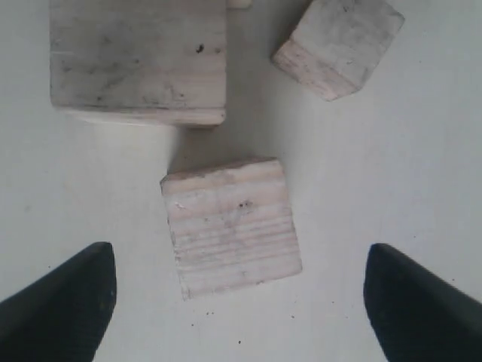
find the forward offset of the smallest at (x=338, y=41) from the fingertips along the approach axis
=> About 71 mm.
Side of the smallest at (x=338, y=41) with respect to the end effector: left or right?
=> Easy: right.
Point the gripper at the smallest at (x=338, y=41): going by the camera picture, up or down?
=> I'd say up.
